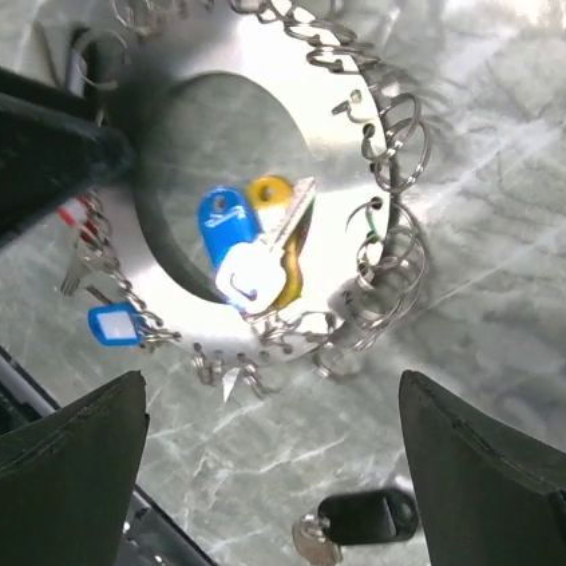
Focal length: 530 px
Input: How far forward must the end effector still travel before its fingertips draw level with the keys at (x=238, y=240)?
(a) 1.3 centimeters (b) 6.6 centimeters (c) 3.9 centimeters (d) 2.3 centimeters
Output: (b)
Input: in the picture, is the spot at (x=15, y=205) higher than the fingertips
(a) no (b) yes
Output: (b)
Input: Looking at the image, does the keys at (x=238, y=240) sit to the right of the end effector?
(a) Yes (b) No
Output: (b)
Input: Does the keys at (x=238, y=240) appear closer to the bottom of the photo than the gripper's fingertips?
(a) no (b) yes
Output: (a)
